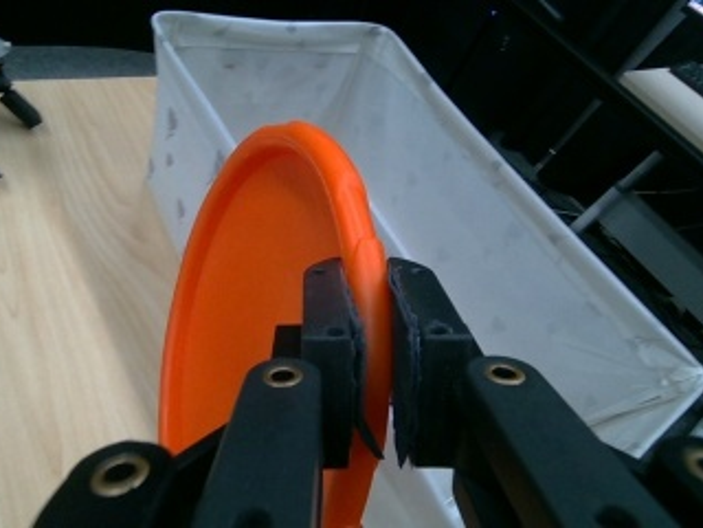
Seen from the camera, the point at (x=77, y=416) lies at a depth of 36.6 cm.
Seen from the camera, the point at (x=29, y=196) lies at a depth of 46.2 cm.
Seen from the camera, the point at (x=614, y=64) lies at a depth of 116.6 cm.
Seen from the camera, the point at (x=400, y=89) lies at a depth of 55.9 cm.
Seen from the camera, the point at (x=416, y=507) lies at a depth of 24.8 cm.
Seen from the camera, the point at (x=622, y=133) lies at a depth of 192.3 cm.
